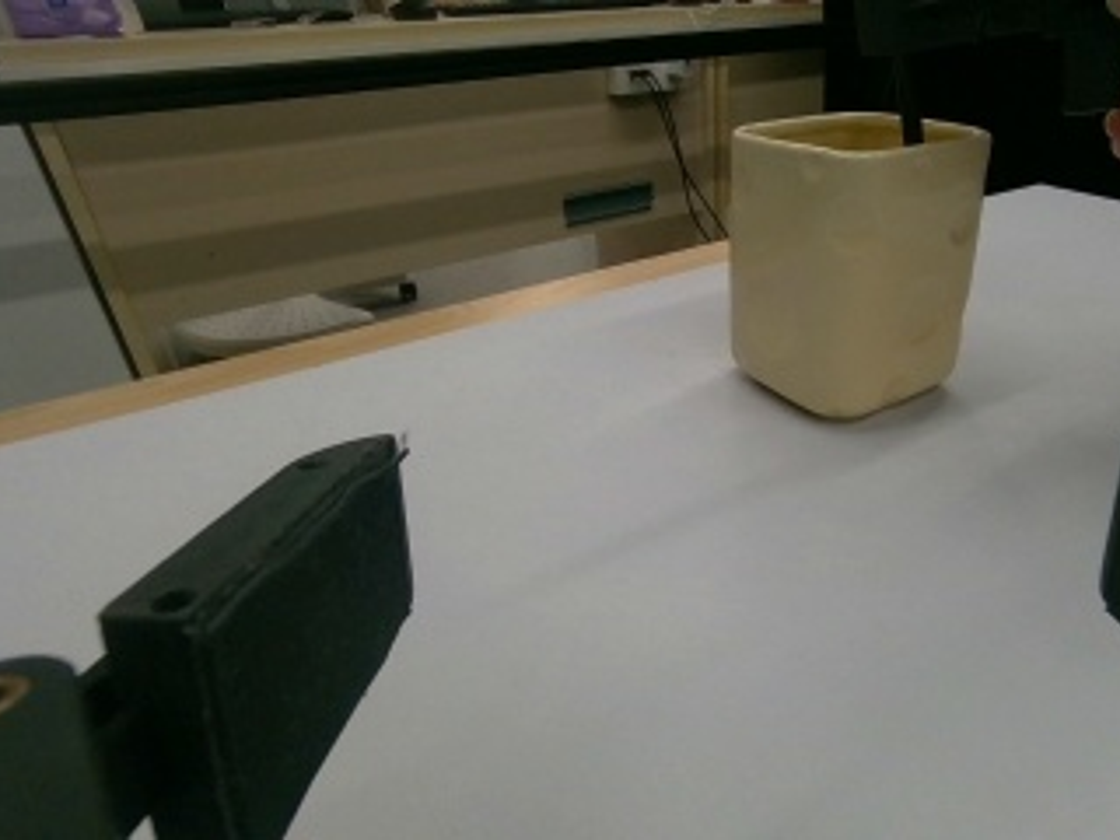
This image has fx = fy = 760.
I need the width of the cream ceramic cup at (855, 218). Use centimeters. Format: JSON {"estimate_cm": 9.6}
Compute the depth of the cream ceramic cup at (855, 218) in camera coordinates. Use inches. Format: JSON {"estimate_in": 10.7}
